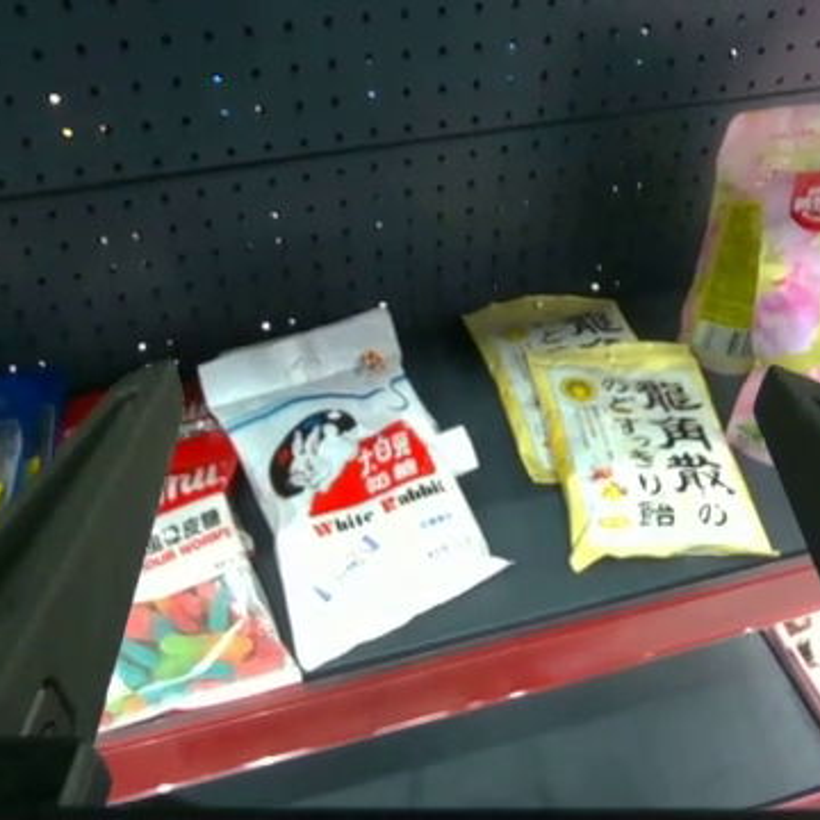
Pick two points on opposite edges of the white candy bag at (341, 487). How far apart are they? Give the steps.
True span ≈ 14.5 cm
Endpoints: (265, 515), (467, 444)
Apparent span = √((467 - 265)² + (515 - 444)²) = 214 px
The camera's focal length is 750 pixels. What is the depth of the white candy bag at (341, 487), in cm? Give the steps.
Distance = focal length · true span / apparent span = 750 · 14.5 / 214 = 50.8 cm
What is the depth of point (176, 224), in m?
0.534
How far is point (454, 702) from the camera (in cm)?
45.8
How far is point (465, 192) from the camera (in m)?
0.580
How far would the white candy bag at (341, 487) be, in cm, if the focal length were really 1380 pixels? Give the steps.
Distance = focal length · true span / apparent span = 1380 · 14.5 / 214 = 93.5 cm
